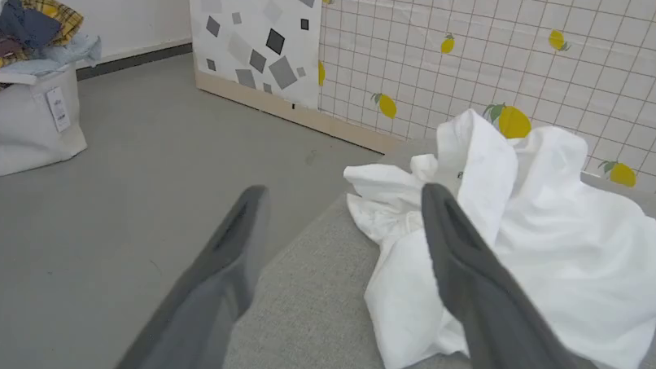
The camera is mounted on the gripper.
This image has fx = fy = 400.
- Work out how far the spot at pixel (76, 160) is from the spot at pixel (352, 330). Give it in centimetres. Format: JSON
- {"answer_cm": 114.4}
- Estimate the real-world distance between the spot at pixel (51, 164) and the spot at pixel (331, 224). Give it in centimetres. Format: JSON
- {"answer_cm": 108.0}
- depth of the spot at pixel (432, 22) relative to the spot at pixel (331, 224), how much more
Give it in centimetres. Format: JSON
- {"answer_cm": 58.8}
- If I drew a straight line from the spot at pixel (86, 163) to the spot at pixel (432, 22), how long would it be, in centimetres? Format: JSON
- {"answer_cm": 101.8}
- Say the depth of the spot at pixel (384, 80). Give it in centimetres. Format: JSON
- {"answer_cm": 111.0}
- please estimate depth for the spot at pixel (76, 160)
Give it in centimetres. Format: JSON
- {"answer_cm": 113.5}
